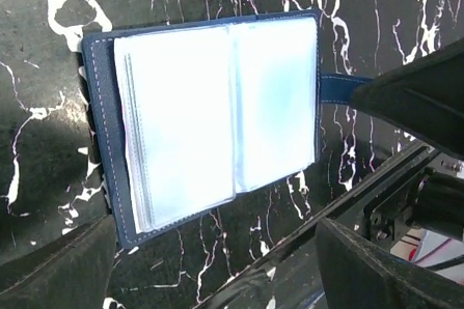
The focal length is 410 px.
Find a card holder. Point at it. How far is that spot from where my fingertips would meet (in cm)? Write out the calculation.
Where the fingertips would meet: at (214, 228), depth ≈ 14.9 cm
Card holder: at (205, 108), depth ≈ 20.9 cm
Ahead = object depth - fingertip depth = 20.9 - 14.9 = 6.0 cm
Right of the fingertips ≈ -0.6 cm
Down from the fingertips ≈ -5.4 cm
Straight-line distance = √(ahead² + right² + down²) = √(6.0² + (-0.6)² + (-5.4)²) = 8.1 cm
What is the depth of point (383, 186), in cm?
39.0
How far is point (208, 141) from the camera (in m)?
0.22
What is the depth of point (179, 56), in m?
0.19
